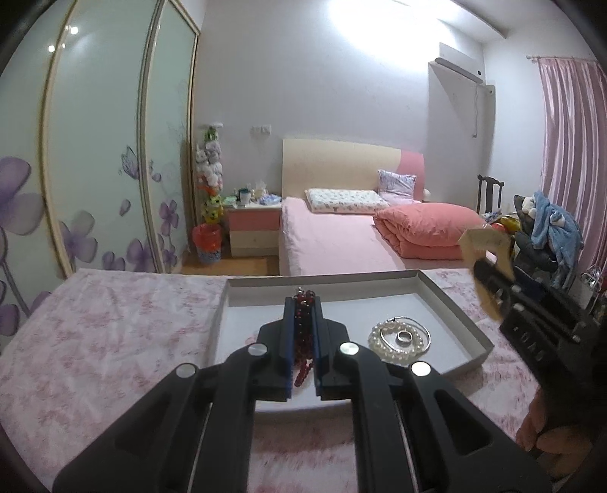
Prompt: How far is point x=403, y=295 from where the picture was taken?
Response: Close to 35.8 centimetres.

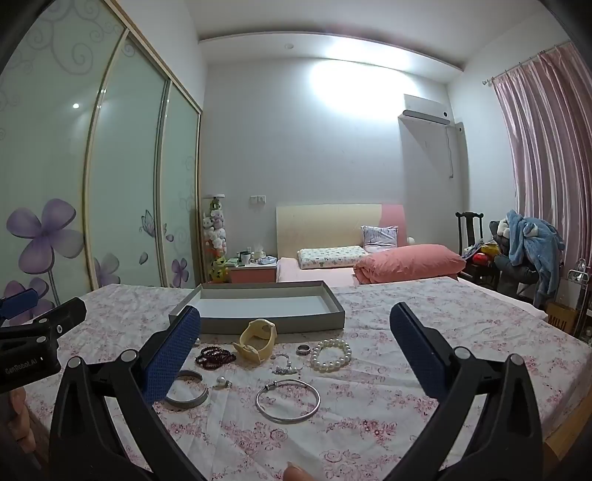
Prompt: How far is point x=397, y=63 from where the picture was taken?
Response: Close to 218.7 centimetres.

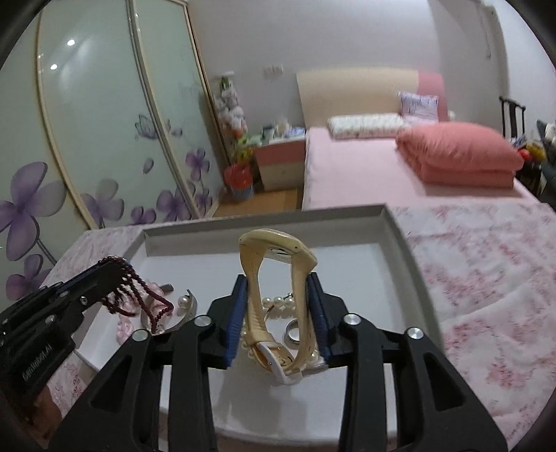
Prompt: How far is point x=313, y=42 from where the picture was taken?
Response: Close to 138.6 centimetres.

